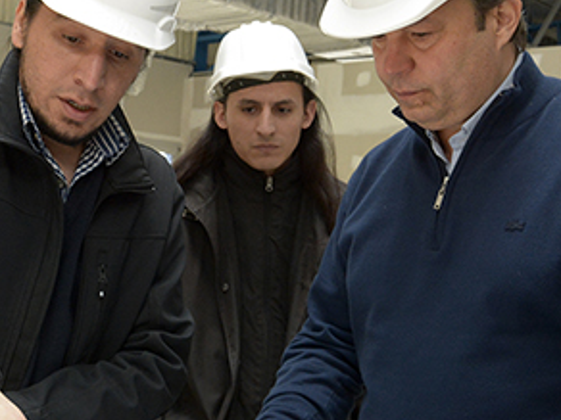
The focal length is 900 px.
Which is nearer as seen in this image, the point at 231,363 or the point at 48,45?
the point at 48,45

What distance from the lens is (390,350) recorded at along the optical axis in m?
1.42

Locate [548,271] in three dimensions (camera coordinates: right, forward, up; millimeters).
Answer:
(375, 1273, -86)

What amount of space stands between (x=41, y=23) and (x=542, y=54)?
20.8ft

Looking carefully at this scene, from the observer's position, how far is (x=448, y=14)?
4.64 ft

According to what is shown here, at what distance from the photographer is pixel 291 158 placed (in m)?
2.70

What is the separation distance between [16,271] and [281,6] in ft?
20.0

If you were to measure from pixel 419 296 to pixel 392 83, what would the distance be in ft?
1.13

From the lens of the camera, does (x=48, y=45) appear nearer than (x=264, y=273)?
Yes

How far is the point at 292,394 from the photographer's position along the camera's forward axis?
1.52 m

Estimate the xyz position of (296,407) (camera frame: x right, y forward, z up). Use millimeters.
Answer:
(27, 1489, -328)

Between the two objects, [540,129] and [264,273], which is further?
[264,273]

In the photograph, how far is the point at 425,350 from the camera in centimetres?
137

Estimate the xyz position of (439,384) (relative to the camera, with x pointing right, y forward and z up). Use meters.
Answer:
(0.24, 1.35, -0.26)

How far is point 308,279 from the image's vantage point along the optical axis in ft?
8.29

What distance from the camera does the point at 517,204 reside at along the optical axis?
1.35 metres

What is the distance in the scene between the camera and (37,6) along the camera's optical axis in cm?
155

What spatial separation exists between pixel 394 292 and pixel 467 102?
1.05 feet

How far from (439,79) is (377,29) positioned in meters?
0.13

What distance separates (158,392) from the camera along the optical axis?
151cm

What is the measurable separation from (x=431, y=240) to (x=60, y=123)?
64 cm
